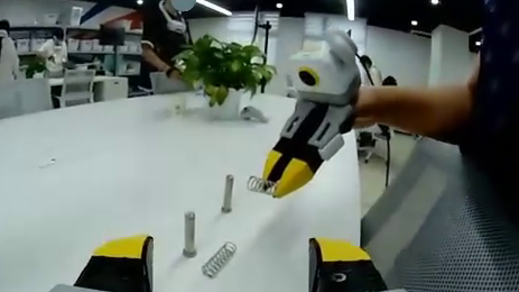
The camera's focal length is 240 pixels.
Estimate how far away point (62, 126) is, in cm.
64.2
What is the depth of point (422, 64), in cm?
386.8
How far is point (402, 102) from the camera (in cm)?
27.8
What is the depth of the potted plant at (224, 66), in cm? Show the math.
Actual span ≈ 24.2 cm
Opposite edges: (202, 89), (247, 45)
Span in the image = √((247 - 202)² + (89 - 45)²) = 63 px
Depth = focal length · actual span / span in the image = 240 · 24.2 / 63 = 92.2 cm
